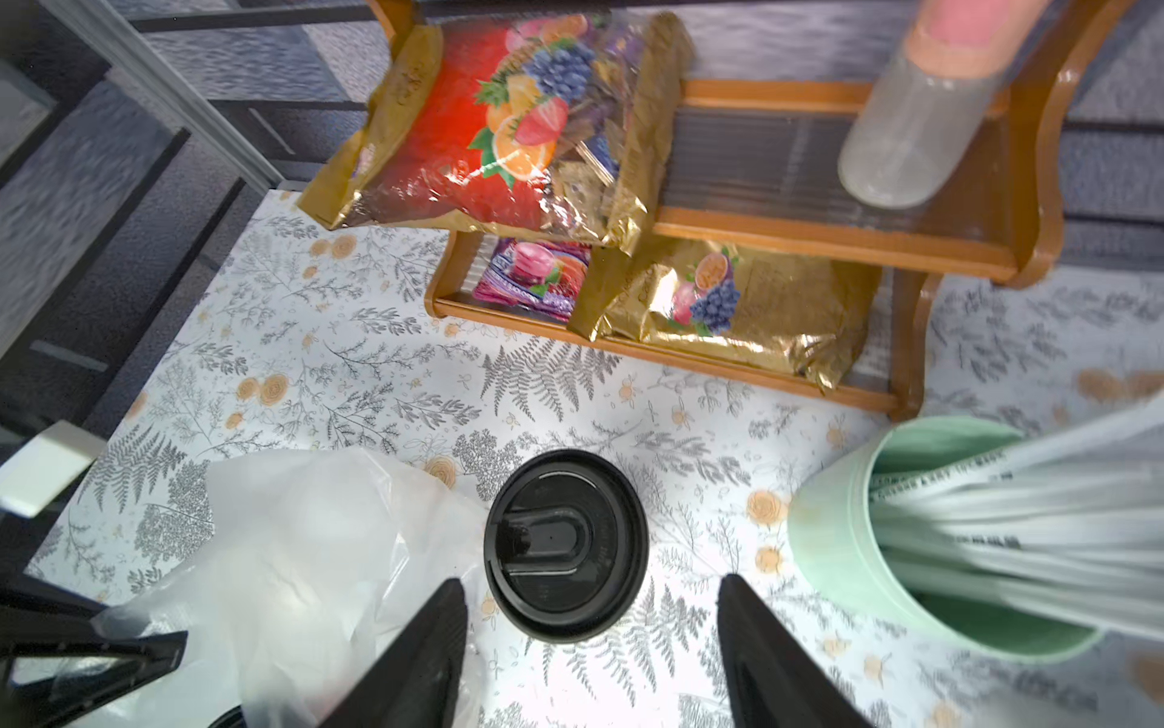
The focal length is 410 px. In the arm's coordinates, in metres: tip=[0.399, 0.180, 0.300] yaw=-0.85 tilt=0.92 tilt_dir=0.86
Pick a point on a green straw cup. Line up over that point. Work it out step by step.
Green straw cup: at (842, 565)
Where the gripper would land: (634, 586)
Error right in the picture ≈ 0.122 m
Error up in the picture ≈ 0.010 m
Picture right, in the arm's axes = (cos(yaw), sin(yaw)) = (cos(-0.85), sin(-0.85)) = (0.660, -0.751)
Picture up, in the arm's axes = (-sin(yaw), cos(yaw)) = (0.751, 0.660)
Move = error right × picture right + error up × picture up = 0.122 × (0.660, -0.751) + 0.010 × (0.751, 0.660) = (0.088, -0.085) m
Target = tip + move = (0.399, 0.180) + (0.088, -0.085) = (0.487, 0.095) m
Distance to move = √(0.088² + (-0.085)²) = 0.122 m
Lined up already (within 0.02 m)? 0.122 ≥ 0.02, so no
